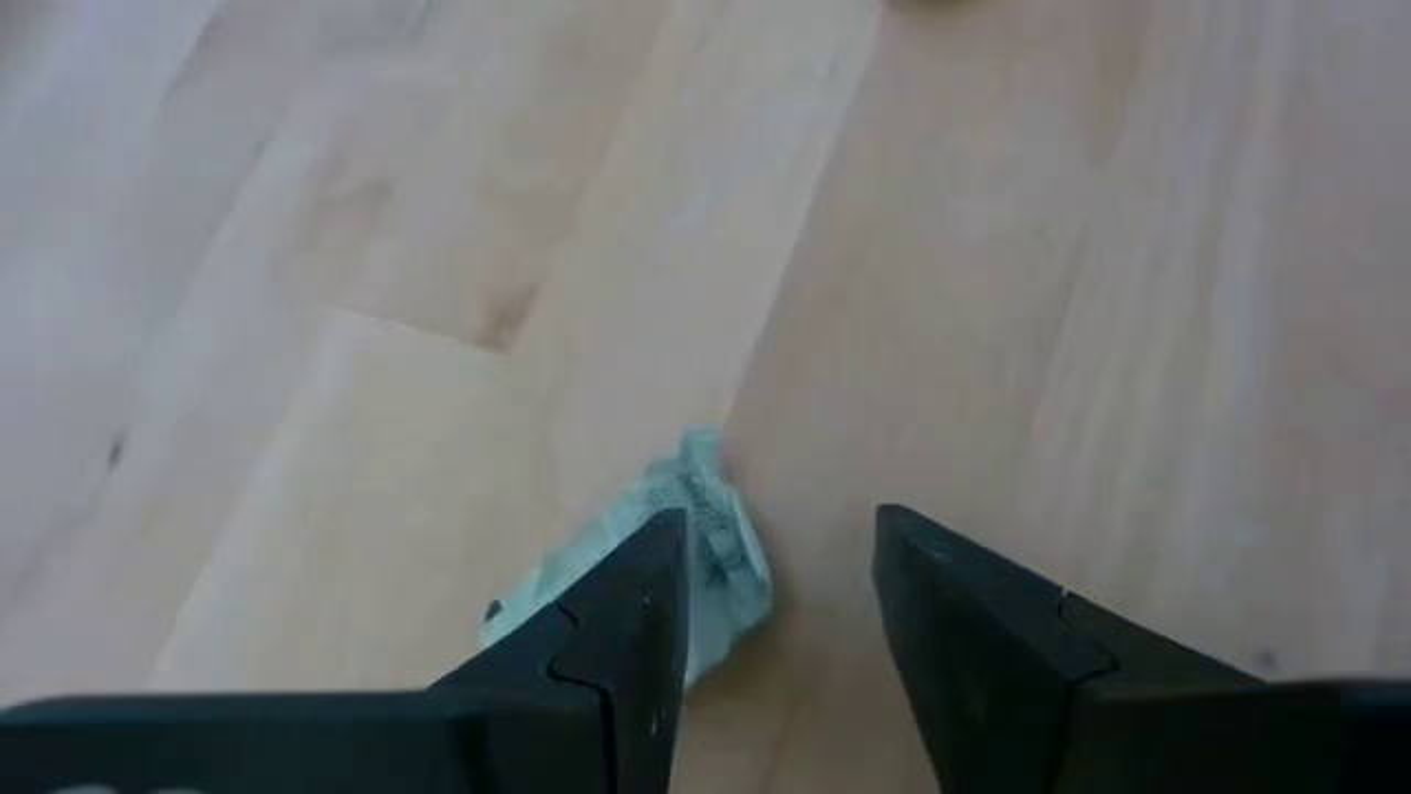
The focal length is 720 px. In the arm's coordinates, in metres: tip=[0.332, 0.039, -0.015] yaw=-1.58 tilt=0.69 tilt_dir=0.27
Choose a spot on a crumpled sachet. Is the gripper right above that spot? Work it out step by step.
Crumpled sachet: at (726, 578)
Going straight down, the gripper lands at: (777, 529)
Gap right in the image: about -0.007 m
Gap up in the image: about -0.008 m
Image right, in the arm's axes = (cos(yaw), sin(yaw)) = (cos(-1.58), sin(-1.58)) = (-0.009, -1.000)
Image up, in the arm's axes = (-sin(yaw), cos(yaw)) = (1.000, -0.009)
Move = gap right * image right + gap up * image up = -0.007 * (-0.009, -1.000) + (-0.008) * (1.000, -0.009) = (-0.008, 0.007) m
Target = tip + move = (0.332, 0.039) + (-0.008, 0.007) = (0.324, 0.046) m
Distance to move = sqrt((-0.008)^2 + 0.007^2) = 0.011 m
Lined up (within 0.02 m)? 0.011 < 0.02, so yes
